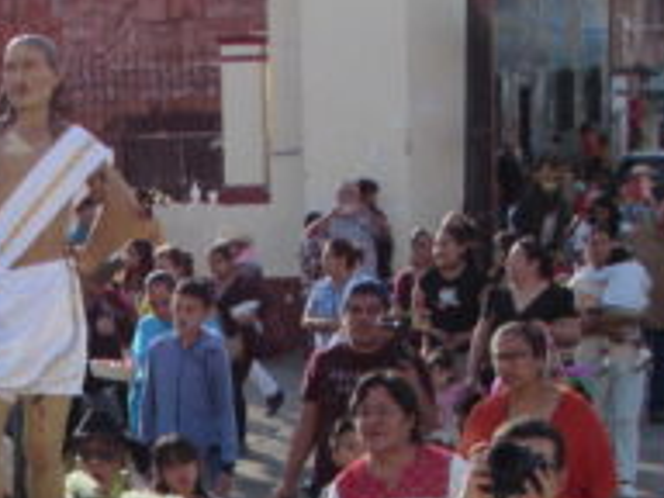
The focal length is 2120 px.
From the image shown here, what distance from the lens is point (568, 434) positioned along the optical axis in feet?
22.8

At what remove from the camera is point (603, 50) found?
42.4 metres

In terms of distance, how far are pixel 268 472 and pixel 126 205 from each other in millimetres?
8686

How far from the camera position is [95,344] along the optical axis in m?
11.6

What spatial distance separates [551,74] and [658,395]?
68.2 feet

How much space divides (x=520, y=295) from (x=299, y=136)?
8.47m

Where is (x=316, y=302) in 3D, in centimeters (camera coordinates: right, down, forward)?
(-10, 33, 1300)

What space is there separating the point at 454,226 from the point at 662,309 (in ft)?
9.63

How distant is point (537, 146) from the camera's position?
108 feet

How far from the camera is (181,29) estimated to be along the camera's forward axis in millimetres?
29467

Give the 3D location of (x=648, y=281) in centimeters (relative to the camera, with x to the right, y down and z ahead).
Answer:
(203, 22, 1427)

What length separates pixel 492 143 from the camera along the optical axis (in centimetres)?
1819

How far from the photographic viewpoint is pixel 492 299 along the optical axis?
36.0 feet

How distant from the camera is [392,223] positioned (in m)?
18.1

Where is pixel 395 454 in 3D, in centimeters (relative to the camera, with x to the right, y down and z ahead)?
(19, 61, 640)

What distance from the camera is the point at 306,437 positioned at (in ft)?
28.1

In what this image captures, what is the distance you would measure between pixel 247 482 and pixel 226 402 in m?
3.19
